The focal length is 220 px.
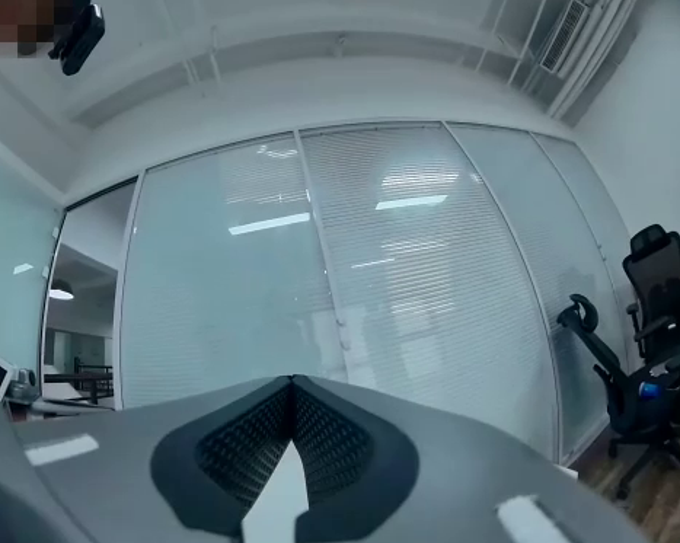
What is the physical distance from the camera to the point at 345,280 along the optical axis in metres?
0.98

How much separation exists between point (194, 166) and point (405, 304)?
146.5 centimetres

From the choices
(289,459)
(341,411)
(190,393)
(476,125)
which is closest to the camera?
(341,411)

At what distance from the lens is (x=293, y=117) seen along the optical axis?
132.6cm

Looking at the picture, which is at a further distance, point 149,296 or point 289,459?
point 149,296

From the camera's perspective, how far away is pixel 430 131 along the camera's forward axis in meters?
1.39

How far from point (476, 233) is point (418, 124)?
89.6 centimetres

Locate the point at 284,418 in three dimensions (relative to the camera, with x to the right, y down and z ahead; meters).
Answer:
(-0.025, 0.075, 0.097)

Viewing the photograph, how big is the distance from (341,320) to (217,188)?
99.2 cm

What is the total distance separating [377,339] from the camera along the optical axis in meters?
0.91

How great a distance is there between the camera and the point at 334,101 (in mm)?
1424

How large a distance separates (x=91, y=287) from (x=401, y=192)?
227.0 centimetres

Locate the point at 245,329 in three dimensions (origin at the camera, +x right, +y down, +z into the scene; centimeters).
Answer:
(-39.8, 25.5, 86.2)

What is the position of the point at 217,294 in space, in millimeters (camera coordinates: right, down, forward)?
(-551, 110, 891)

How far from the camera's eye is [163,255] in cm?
91.5

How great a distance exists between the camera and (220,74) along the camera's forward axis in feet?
5.04

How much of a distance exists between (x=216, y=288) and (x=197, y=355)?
319 millimetres

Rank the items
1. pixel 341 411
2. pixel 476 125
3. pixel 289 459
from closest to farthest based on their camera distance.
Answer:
1. pixel 341 411
2. pixel 289 459
3. pixel 476 125

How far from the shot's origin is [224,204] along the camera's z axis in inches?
41.17

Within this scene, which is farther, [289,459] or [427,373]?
[427,373]

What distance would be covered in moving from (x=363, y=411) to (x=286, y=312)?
873mm

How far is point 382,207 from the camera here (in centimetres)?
112.3

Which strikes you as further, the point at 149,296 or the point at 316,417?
the point at 149,296
